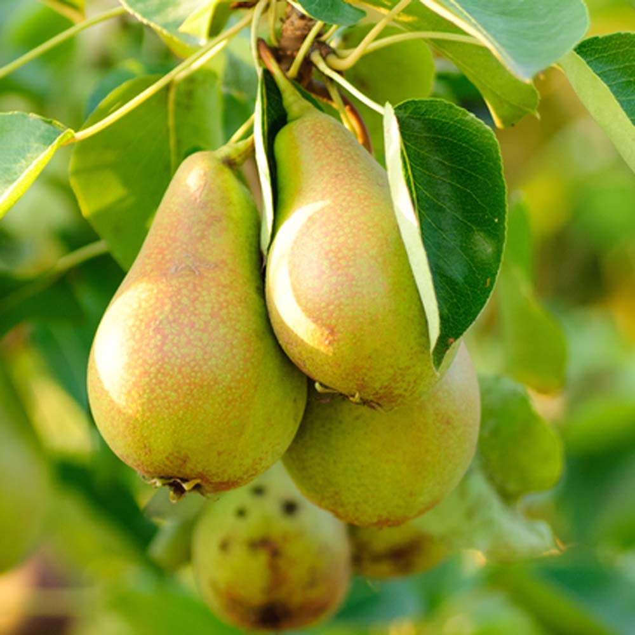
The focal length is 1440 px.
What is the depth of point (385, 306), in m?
0.378
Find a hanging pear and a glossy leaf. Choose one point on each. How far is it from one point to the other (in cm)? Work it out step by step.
Hanging pear: at (341, 263), depth ≈ 38.1 cm
Glossy leaf: at (447, 211), depth ≈ 40.8 cm
Offset in the image plane ≈ 3.4 cm
Depth offset = 40.8 − 38.1 = 2.7 cm
Distance = √(offset in the image plane² + depth offset²) = √(3.4² + 2.7²) = 4.3 cm
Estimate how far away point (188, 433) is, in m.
0.390
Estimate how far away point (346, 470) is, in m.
0.428
